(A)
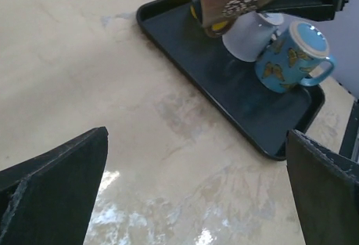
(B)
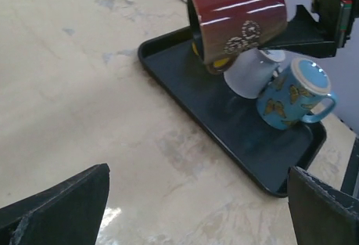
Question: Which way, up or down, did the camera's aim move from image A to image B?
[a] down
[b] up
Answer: [b]

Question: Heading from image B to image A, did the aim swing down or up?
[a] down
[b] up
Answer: [a]

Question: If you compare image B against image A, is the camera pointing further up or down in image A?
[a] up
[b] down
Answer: [b]

